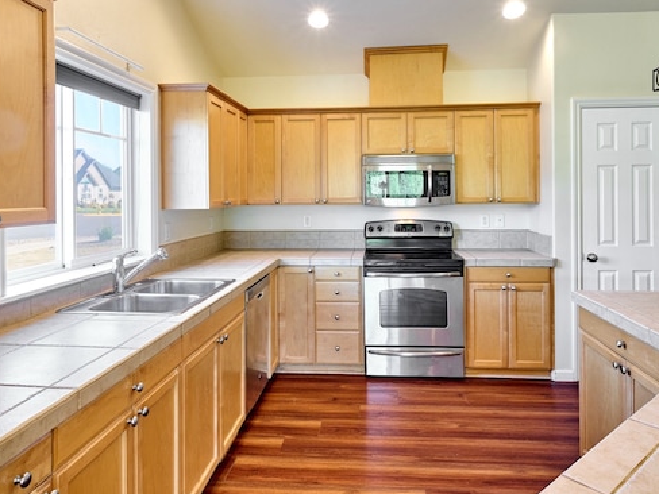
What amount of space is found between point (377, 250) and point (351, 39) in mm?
1834

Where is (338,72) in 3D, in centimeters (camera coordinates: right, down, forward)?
(9, -166, 428)

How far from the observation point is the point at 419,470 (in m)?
2.33

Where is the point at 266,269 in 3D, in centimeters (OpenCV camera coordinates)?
(-45, 16, 332)

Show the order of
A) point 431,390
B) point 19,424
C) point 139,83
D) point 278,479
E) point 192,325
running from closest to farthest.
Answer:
1. point 19,424
2. point 192,325
3. point 278,479
4. point 139,83
5. point 431,390

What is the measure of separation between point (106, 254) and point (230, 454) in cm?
133

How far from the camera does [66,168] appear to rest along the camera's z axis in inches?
92.4

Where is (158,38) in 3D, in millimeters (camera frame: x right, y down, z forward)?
(-1157, -1420, 3124)

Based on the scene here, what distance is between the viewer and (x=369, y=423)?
2865 millimetres

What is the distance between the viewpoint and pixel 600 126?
3.36m

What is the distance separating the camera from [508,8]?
338 centimetres

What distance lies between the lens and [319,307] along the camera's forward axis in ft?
12.2

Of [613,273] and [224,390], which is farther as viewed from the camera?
[613,273]

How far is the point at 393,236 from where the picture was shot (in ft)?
13.7

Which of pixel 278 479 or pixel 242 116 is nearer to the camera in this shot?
pixel 278 479

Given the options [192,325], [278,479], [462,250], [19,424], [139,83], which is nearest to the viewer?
[19,424]

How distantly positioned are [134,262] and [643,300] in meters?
2.75

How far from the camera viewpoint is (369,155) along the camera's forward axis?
3.93 m

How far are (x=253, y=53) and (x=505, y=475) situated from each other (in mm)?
3720

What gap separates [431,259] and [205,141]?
6.40ft

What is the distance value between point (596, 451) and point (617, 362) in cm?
122

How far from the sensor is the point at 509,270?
350 centimetres

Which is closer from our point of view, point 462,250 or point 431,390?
point 431,390
